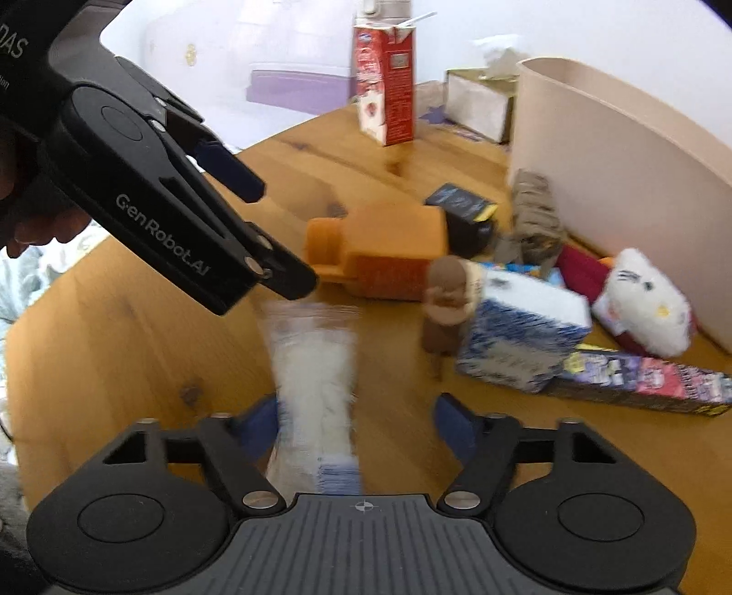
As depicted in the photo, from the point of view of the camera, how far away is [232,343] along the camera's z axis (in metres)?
0.16

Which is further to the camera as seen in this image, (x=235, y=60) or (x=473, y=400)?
(x=235, y=60)

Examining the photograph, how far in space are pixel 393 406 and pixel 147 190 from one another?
122 millimetres

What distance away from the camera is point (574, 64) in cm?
20.3

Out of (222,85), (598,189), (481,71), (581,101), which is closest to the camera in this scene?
(581,101)

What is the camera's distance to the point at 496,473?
0.210 feet

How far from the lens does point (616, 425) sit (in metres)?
0.13

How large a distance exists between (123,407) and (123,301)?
0.08 metres

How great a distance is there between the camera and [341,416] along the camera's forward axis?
13.5 centimetres

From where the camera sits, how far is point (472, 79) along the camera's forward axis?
0.833 ft

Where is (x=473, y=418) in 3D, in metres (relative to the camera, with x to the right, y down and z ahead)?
(0.030, 0.029, 0.095)

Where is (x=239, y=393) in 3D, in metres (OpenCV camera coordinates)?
(-0.061, 0.034, 0.148)

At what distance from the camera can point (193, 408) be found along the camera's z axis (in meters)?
0.14

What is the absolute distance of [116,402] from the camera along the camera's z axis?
0.471ft

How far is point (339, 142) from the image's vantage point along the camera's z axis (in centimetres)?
28.6

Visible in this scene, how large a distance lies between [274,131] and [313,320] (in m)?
0.60

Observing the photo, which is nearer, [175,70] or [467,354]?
[467,354]

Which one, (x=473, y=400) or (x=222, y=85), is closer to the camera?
(x=473, y=400)

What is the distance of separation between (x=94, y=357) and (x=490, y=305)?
222 millimetres

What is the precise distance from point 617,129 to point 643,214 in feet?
0.18

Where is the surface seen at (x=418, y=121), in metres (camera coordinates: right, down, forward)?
(0.050, -0.208, 0.310)

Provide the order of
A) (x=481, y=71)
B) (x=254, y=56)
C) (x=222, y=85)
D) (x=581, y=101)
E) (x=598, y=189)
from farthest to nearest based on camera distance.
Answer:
(x=222, y=85) > (x=254, y=56) > (x=481, y=71) > (x=598, y=189) > (x=581, y=101)

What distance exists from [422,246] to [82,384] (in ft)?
0.70
